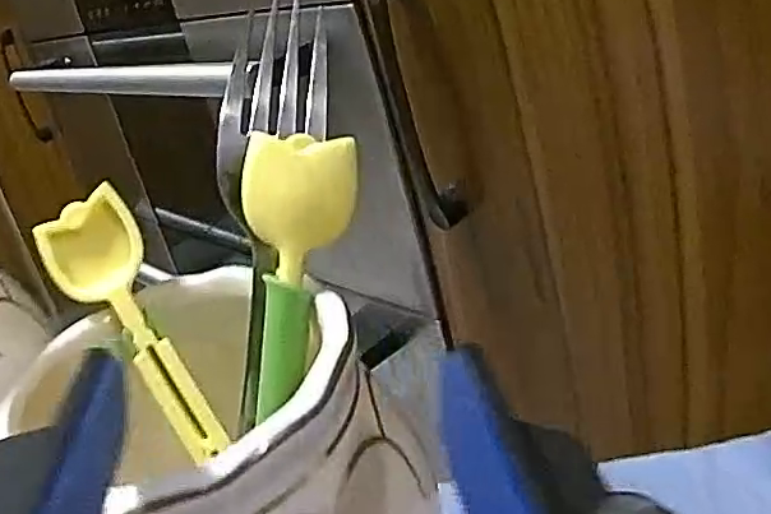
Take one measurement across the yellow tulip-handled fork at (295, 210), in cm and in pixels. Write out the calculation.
Actual span ≈ 2.3 cm
Edges: (243, 210), (354, 210)
Apparent span = 354 - 243 = 111 px
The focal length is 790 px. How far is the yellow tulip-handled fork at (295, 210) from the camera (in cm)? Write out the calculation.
Depth = focal length * actual span / apparent span = 790 * 2.3 / 111 = 16.4 cm
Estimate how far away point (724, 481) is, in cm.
20.6
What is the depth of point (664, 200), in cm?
31.9
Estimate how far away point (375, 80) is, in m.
0.441
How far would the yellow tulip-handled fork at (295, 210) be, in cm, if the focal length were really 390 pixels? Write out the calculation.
Depth = focal length * actual span / apparent span = 390 * 2.3 / 111 = 8.1 cm
